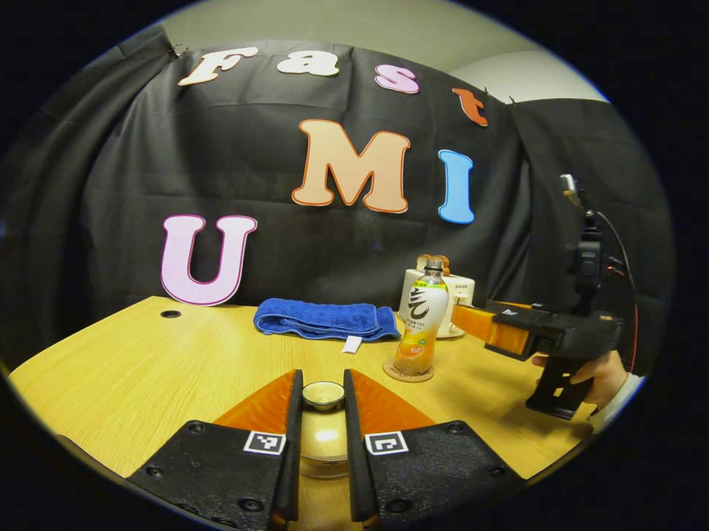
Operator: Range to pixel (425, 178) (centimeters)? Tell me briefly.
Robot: Close to 65.9 centimeters.
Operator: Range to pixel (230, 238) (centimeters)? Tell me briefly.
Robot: Close to 57.2 centimeters.
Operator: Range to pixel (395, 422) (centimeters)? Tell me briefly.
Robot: Close to 8.7 centimeters.
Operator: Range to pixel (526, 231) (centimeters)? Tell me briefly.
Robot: Close to 66.5 centimeters.
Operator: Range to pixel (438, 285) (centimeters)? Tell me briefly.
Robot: Close to 31.0 centimeters.
